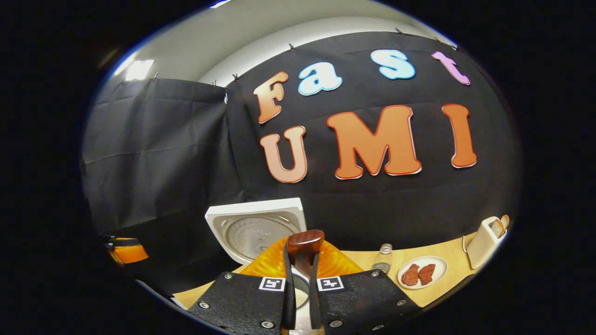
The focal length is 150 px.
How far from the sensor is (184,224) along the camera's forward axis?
1.931 feet

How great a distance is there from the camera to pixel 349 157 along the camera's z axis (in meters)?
0.585

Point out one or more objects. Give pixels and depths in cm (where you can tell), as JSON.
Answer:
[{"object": "small bottle", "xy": [382, 260], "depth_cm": 28.1}, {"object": "cooker lid", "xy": [256, 228], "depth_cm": 30.4}, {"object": "white toaster", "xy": [484, 242]}]

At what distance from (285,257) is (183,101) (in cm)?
113.5

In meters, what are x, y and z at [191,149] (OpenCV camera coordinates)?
(-0.644, -0.143, 0.715)

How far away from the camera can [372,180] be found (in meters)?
0.555

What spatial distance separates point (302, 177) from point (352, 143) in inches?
11.69

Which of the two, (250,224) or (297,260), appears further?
(250,224)

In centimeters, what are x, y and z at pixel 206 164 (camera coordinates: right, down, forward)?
(-56.9, -4.1, 78.8)

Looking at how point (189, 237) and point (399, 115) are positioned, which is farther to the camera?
point (189, 237)

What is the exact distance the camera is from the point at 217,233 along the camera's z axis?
0.291 m

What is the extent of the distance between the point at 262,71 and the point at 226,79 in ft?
1.470

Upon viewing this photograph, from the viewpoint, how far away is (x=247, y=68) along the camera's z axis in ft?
2.735

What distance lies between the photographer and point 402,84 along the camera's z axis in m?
0.415

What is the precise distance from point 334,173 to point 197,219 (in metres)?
0.791

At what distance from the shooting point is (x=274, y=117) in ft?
2.484

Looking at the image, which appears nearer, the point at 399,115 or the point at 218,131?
the point at 399,115

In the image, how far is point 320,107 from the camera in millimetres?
618
